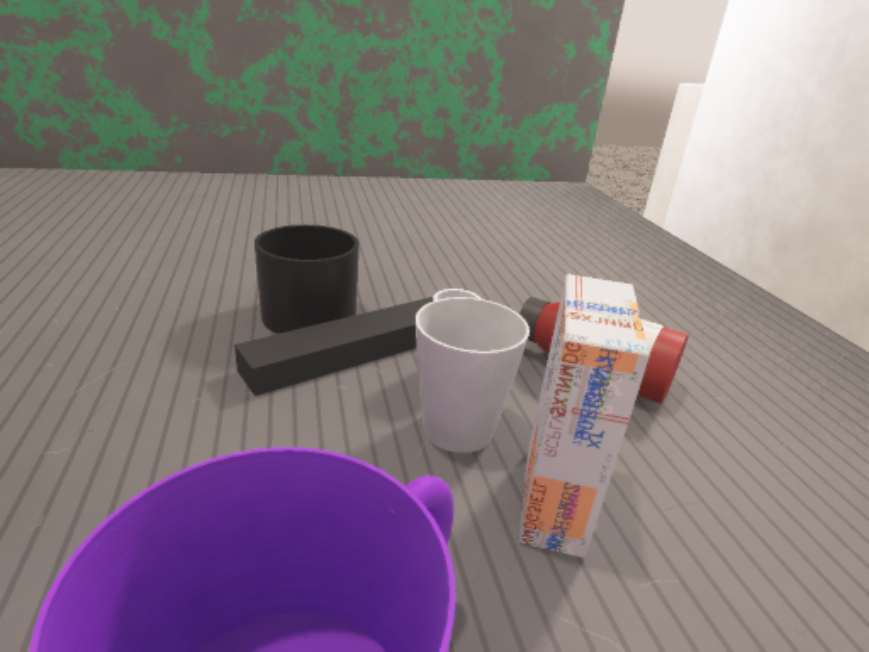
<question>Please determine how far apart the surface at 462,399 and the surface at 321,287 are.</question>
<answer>14.4cm</answer>
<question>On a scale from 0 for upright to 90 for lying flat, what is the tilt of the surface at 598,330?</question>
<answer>90°</answer>
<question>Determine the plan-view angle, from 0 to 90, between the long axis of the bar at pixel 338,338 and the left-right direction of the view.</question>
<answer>36°</answer>
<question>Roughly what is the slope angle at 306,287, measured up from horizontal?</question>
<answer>89°</answer>
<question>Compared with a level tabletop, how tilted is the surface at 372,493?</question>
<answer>90°</answer>
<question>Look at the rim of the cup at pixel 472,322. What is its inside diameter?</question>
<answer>5.5cm</answer>
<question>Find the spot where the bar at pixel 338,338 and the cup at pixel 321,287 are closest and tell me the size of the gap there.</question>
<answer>1.1cm</answer>
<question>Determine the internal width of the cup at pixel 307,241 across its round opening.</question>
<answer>6.5cm</answer>
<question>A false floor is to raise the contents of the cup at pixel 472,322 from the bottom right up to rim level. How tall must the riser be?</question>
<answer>6.0cm</answer>
